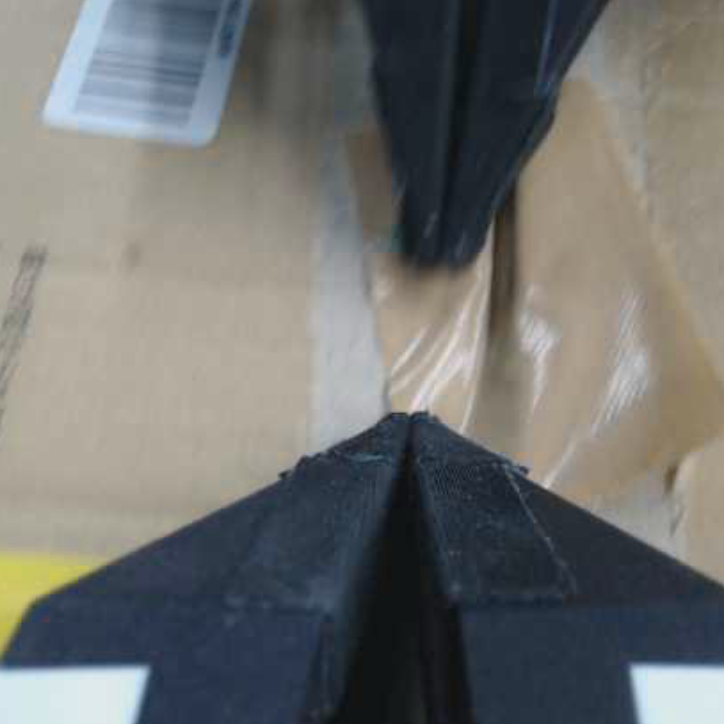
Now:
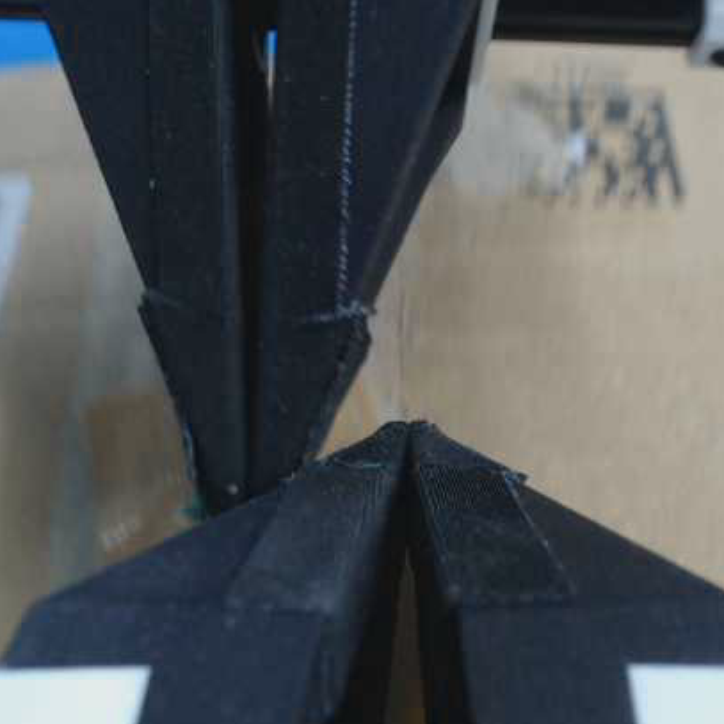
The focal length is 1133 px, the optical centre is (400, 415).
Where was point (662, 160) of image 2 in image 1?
out of view
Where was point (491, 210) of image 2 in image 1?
out of view
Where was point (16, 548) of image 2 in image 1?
[262, 109]
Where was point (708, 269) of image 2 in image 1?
out of view
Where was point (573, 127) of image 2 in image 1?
out of view
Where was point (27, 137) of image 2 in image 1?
out of view
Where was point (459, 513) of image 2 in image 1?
on the gripper
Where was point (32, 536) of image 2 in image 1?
[279, 98]
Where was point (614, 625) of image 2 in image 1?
on the gripper
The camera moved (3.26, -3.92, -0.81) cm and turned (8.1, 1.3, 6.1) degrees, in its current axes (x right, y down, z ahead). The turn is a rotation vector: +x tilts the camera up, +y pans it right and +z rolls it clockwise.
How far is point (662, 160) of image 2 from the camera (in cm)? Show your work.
Match in image 1: out of view, so can't triangulate
Depth ≈ 21.9 cm
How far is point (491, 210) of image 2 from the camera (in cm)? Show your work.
Match in image 1: out of view, so can't triangulate
Depth ≈ 21.1 cm
